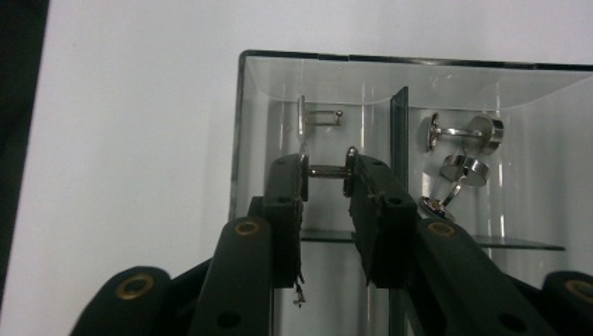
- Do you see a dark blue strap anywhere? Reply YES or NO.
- NO
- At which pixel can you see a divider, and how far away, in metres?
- x=399, y=133, 0.13 m
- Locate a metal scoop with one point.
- This photo doesn't show any metal scoop.
